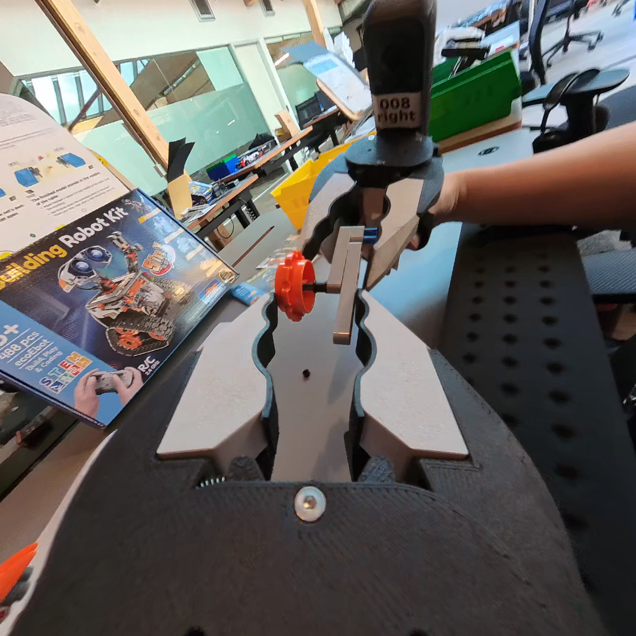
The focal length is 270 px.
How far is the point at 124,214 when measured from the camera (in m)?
0.429

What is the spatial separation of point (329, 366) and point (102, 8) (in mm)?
5884

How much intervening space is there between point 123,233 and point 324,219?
1.266 ft

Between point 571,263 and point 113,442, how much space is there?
1.030ft

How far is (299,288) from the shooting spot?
13.9cm

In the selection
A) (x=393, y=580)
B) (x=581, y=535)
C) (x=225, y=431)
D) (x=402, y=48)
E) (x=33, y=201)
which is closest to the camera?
(x=393, y=580)

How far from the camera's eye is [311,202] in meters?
0.210

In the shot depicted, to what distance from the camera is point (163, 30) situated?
407.0cm

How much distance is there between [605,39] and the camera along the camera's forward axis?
3078 mm

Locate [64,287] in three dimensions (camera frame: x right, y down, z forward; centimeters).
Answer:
(-33.6, -4.1, 35.3)

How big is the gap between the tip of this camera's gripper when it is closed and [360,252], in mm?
36

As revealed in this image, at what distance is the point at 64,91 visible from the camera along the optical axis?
10.830 ft

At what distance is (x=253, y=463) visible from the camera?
6.0 cm

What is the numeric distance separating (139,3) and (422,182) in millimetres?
6271

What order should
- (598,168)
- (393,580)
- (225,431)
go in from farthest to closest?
(598,168)
(225,431)
(393,580)

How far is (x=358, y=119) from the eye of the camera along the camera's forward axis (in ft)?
3.809

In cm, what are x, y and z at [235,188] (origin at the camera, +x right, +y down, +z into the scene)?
(-69.4, -108.0, 223.3)

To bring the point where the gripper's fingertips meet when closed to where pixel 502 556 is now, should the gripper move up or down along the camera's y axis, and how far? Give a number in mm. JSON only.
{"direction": "down", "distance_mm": 53}

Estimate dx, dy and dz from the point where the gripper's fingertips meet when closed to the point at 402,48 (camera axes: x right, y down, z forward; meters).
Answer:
(0.056, -0.162, 0.022)

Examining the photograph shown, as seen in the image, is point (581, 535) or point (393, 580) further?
point (581, 535)

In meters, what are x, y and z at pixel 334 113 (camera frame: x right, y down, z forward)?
(0.238, -2.912, 3.798)

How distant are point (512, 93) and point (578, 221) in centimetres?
58.7

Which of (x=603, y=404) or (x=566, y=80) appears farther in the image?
(x=566, y=80)

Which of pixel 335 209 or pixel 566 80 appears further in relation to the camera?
pixel 566 80

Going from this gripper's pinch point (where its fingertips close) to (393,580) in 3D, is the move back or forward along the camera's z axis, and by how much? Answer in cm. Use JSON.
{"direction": "back", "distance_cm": 11.1}

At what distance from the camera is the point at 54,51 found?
3.082 meters

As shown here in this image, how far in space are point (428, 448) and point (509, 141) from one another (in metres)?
0.665
